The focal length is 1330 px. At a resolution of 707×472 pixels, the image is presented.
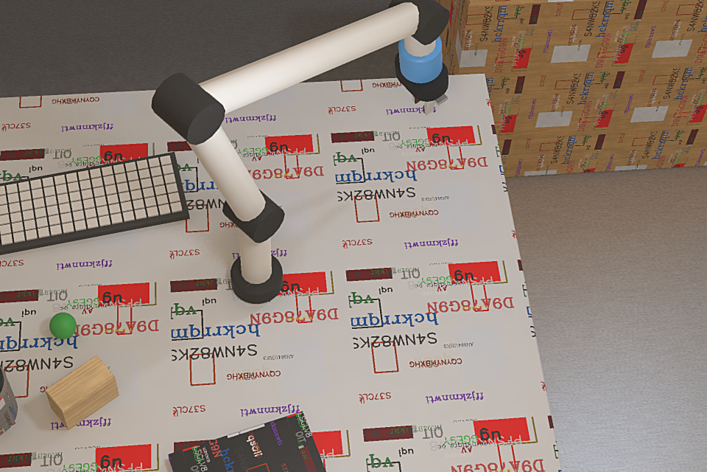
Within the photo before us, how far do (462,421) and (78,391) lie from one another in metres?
0.55

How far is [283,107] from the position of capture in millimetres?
2243

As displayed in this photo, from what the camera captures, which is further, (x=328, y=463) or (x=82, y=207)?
(x=82, y=207)

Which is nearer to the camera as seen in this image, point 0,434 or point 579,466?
point 0,434

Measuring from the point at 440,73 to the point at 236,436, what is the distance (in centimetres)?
61.4

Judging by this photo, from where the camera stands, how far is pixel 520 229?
3.27 meters

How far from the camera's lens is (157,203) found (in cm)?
210.3

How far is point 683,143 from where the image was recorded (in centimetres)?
330.6

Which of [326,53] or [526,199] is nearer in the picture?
[326,53]

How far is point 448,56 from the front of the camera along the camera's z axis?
10.276 ft

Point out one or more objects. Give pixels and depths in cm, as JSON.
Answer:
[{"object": "block", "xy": [82, 392], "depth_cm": 186.4}]

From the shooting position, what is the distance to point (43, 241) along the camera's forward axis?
2.06 meters

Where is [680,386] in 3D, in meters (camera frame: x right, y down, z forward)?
(0.749, 0.344, 3.042)

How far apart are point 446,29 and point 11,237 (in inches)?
55.05

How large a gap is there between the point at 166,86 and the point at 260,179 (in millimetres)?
594

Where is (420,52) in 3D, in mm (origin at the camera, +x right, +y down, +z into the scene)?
(97, -265, 1920)

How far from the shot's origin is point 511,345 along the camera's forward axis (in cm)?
200.1

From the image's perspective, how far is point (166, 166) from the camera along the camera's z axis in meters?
2.14
